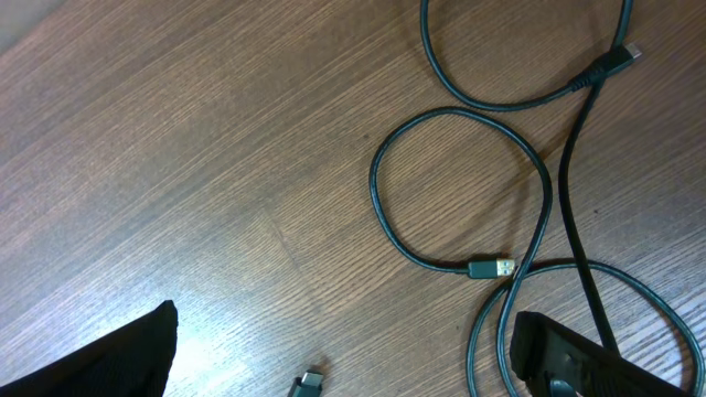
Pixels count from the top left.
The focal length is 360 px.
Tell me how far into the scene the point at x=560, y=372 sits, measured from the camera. Around 3.1 in
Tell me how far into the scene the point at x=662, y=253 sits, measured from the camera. Around 9.4 in
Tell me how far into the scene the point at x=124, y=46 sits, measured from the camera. Around 12.8 in
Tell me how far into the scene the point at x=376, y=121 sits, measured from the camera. Around 11.0 in
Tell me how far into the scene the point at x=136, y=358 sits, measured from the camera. Around 3.0 in
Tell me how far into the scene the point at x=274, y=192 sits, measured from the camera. Around 11.3 in
